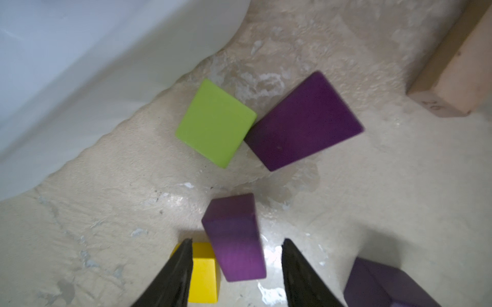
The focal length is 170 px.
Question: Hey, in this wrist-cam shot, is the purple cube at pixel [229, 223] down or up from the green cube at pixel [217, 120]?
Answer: Down

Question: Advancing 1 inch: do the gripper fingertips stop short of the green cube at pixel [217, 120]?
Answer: No

